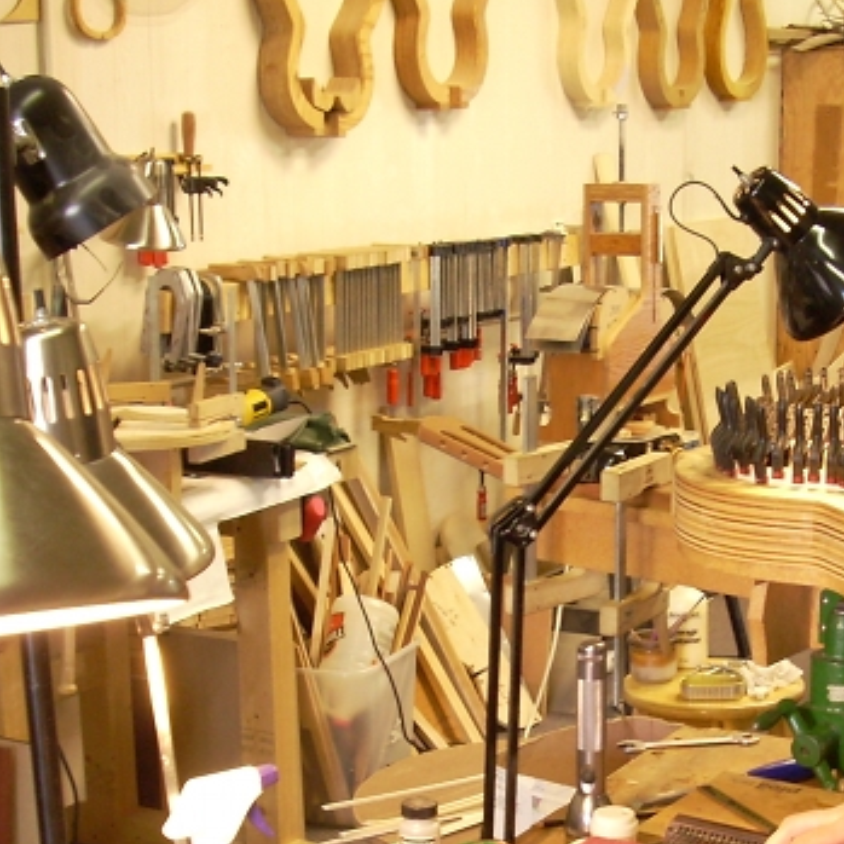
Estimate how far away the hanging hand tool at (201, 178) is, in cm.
401.6
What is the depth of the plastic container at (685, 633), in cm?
437.7
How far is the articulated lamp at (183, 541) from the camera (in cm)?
106.0
